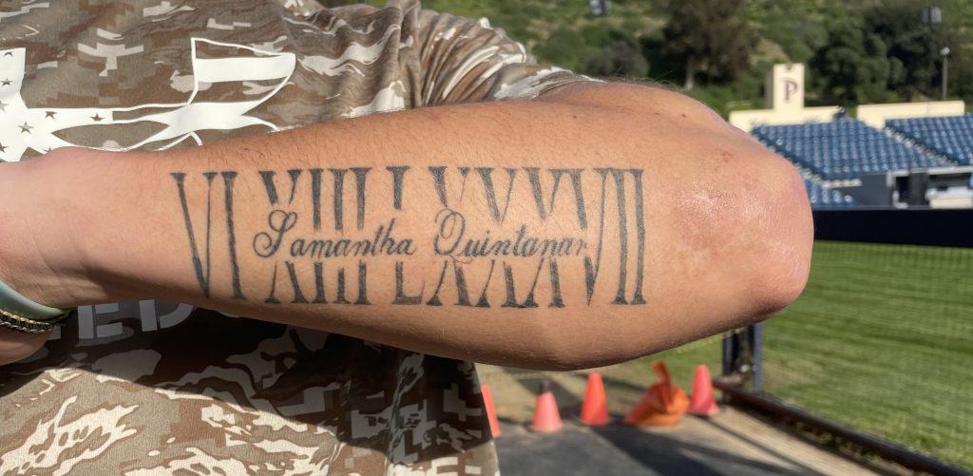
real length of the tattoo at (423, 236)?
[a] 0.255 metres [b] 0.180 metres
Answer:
b
